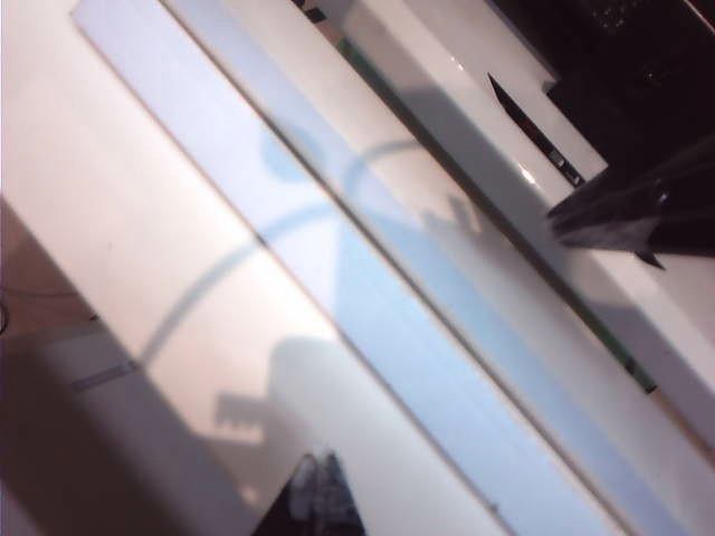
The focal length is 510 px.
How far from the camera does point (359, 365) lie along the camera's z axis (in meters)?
0.115

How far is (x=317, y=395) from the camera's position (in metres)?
0.115

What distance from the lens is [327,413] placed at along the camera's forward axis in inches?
4.49

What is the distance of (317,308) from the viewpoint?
0.117 meters

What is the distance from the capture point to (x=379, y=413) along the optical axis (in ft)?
0.371

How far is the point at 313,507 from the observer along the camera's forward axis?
0.082 m

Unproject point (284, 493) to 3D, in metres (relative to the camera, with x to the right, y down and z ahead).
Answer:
(-0.013, 0.038, 0.085)

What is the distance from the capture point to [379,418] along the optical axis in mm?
113

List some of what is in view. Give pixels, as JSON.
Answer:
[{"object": "table", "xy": [135, 223]}]

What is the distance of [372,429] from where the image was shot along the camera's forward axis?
11.3 cm
